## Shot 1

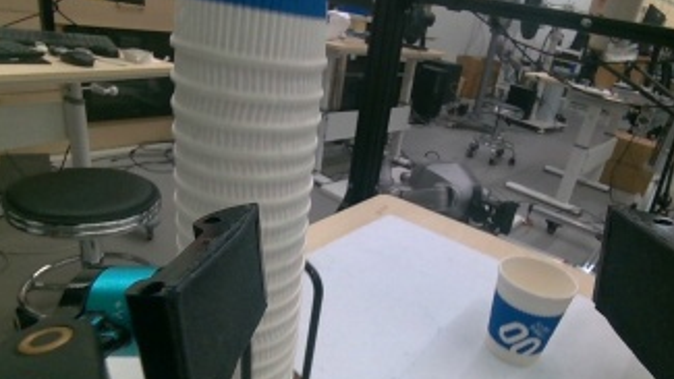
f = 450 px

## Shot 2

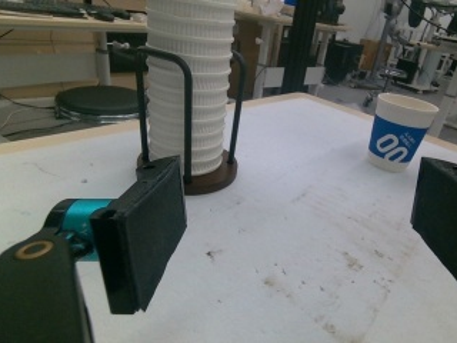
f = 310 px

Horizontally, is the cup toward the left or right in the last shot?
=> right
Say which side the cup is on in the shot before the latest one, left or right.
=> right
